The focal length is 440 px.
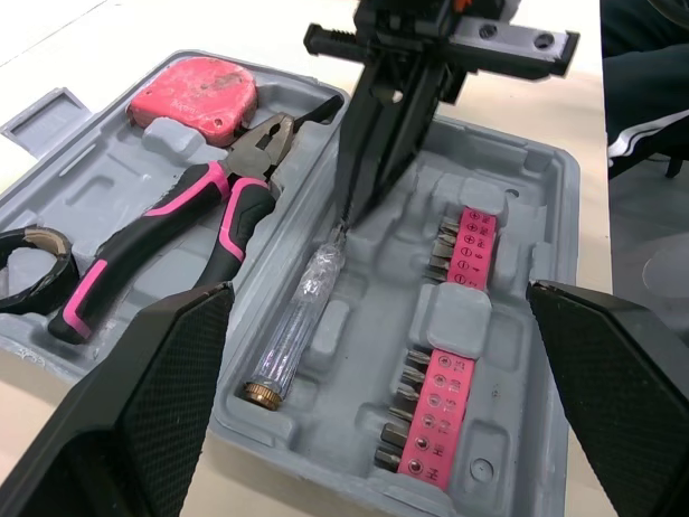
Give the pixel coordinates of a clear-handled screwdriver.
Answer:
(295, 319)

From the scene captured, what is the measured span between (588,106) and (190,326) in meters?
0.304

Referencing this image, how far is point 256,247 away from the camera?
7.47 inches

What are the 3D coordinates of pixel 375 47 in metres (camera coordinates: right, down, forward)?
(0.012, -0.085, 0.177)

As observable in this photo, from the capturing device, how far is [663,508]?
0.061m

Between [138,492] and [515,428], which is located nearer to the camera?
[138,492]

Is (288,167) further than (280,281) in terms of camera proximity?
Yes

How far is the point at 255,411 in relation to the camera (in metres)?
0.149

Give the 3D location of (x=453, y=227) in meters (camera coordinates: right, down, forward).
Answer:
(0.051, -0.015, 0.208)

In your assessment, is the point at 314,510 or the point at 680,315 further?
the point at 680,315

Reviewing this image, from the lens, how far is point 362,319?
182mm

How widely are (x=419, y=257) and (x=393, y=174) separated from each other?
4.0 centimetres

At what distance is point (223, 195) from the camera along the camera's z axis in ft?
0.710

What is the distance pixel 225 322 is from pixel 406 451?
8.5 cm

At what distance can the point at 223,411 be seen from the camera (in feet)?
0.484

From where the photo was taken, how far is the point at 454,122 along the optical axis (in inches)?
9.78

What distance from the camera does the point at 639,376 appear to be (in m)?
0.064

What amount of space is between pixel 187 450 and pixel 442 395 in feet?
0.340
